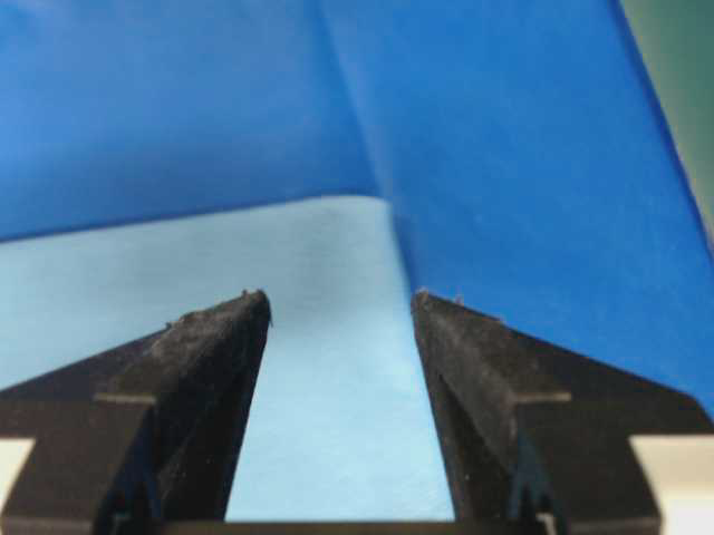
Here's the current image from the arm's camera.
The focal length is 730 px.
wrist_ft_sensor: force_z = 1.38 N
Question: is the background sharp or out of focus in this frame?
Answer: Soft and out of focus

Question: Give the depth of the towel near <325, 369> relative to the camera. Report lengths in centimeters. Digits only.
Answer: 29.4

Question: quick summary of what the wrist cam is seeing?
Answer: Two dark gripper fingers are open over a light blue, cloth-like piece lying on a darker blue surface, with a green strip at the upper right.

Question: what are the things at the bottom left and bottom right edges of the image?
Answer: Dark gripper fingers

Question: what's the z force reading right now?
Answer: The z force reads 1.38 N.

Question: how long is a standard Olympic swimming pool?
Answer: An Olympic swimming pool is 50 metres long.

Question: Compare the surface at <362, 262> with the surface at <610, 450>: which one is closer to the camera?
Answer: surface at <610, 450>

